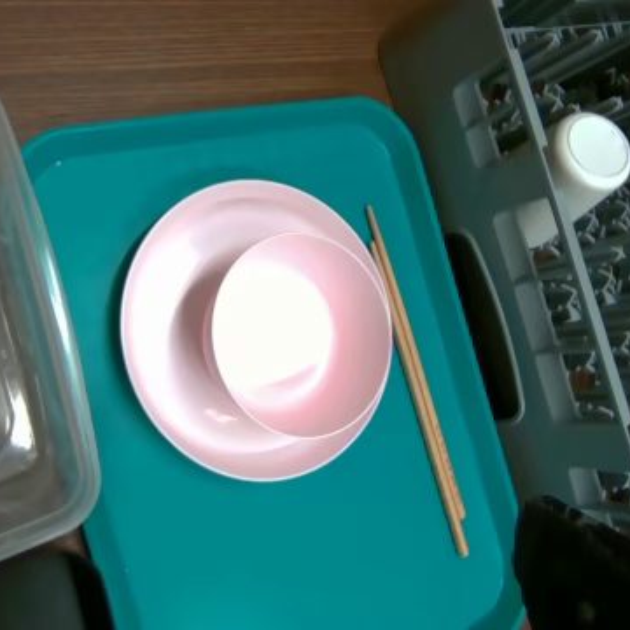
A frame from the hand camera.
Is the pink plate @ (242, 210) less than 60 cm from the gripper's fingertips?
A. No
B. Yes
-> B. Yes
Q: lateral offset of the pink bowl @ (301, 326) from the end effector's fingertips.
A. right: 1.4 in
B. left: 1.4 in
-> A. right: 1.4 in
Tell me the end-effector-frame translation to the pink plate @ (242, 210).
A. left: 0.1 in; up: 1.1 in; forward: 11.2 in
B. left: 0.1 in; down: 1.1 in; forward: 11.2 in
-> B. left: 0.1 in; down: 1.1 in; forward: 11.2 in
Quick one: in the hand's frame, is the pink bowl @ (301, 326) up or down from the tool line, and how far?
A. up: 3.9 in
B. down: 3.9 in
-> B. down: 3.9 in
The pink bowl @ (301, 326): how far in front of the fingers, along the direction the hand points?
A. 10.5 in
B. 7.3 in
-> A. 10.5 in
